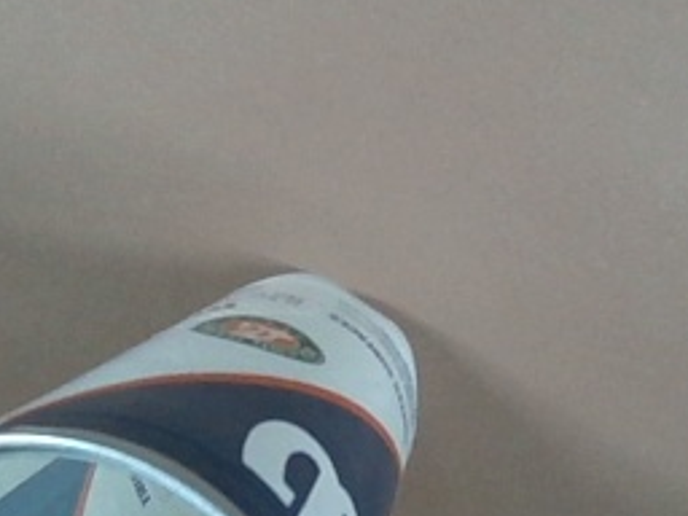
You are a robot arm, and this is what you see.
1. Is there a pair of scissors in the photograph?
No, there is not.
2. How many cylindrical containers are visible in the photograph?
There is one cylindrical container visible.
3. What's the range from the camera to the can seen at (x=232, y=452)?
6.1 inches.
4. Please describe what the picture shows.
The picture shows part of a cylindrical container with a white, dark blue and orange printed exterior and a metallic rim, set against a plain brownish surface.
